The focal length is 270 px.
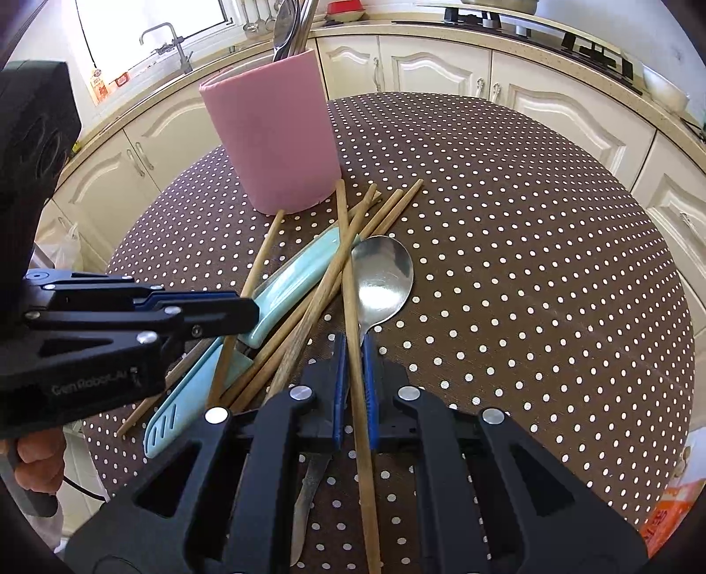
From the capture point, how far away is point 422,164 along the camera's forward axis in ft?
0.70

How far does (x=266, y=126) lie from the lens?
139 millimetres

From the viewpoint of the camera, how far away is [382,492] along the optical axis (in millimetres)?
88

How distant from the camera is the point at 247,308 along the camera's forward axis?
12.1 centimetres

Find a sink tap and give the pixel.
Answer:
(184, 59)

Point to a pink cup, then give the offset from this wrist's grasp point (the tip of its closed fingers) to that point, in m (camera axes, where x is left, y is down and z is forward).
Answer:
(274, 137), offset (0.050, -0.119, 0.017)

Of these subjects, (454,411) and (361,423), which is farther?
(361,423)

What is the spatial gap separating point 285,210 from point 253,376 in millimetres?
120

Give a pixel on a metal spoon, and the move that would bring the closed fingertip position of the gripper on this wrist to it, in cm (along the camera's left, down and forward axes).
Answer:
(381, 277), offset (-1.4, -3.4, 2.1)

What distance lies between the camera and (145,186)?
82.6 cm

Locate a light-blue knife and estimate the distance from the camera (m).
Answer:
[300, 269], 0.152 m

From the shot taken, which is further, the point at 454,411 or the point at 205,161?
the point at 205,161

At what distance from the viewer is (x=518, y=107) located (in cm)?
46.2

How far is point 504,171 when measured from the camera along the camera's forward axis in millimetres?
196

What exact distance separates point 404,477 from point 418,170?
210 millimetres

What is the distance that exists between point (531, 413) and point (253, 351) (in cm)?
14.6

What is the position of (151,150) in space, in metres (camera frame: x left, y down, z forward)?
(0.782, -0.472, 0.754)

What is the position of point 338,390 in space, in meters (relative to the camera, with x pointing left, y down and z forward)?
(0.005, 0.038, 0.082)

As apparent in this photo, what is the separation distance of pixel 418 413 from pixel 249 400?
0.294 feet

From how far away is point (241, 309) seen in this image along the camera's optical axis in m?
0.12

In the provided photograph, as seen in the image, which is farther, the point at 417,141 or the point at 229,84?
the point at 417,141
